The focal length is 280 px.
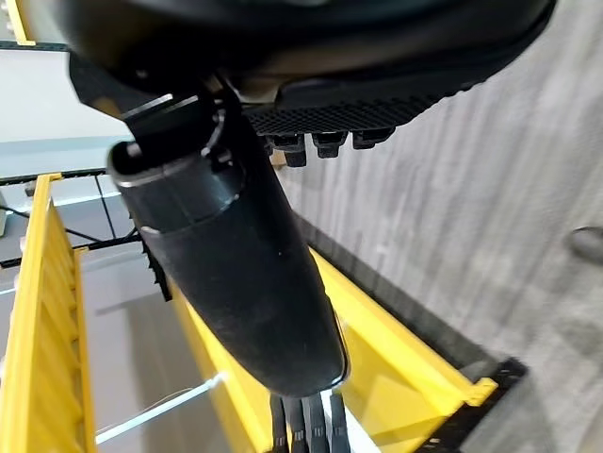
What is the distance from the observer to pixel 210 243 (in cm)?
6.8

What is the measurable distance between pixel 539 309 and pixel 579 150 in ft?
1.021

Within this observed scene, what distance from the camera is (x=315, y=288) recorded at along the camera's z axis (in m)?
0.091

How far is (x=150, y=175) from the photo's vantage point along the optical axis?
6.0 centimetres

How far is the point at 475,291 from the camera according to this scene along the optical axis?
2.261ft

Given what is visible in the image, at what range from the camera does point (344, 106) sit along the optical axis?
6.6cm

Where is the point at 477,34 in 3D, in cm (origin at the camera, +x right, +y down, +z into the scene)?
(2.8, -3.2, 4.5)

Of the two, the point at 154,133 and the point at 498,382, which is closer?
the point at 154,133

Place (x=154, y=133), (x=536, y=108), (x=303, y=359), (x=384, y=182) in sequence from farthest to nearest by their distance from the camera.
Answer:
(x=384, y=182) → (x=536, y=108) → (x=303, y=359) → (x=154, y=133)

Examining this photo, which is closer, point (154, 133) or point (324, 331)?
point (154, 133)

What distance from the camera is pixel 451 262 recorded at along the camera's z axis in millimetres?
727

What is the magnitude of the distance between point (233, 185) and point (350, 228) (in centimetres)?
98.9

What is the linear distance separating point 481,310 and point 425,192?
319mm

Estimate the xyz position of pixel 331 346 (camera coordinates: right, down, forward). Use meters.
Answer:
(0.010, 0.038, 0.096)

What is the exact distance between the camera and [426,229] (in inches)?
30.42

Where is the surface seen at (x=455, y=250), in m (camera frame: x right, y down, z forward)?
(0.383, 0.040, 0.715)

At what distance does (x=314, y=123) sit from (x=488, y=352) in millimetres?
814

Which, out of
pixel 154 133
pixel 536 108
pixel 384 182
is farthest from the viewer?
pixel 384 182

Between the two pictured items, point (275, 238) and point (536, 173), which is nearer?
point (275, 238)

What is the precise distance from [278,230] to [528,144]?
673 millimetres

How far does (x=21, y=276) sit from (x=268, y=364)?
120.2 cm

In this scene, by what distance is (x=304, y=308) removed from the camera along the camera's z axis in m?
0.087

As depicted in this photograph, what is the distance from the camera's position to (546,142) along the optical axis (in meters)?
0.528
